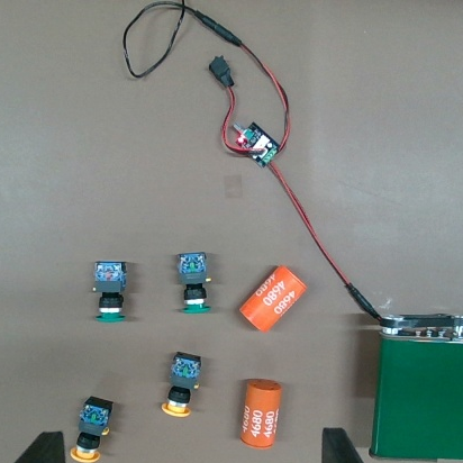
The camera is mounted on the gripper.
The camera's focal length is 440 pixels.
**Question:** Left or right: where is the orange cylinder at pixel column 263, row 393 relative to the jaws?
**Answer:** Measured against the claw, the orange cylinder at pixel column 263, row 393 lies right.

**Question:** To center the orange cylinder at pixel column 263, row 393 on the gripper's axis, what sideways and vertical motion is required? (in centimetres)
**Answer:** The sideways and vertical offset from the gripper's axis to the orange cylinder at pixel column 263, row 393 is 6 cm to the right and 12 cm down.

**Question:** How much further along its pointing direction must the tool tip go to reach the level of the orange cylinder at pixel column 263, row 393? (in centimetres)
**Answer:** For the fingertips to be even with the orange cylinder at pixel column 263, row 393, the arm must advance 38 cm.

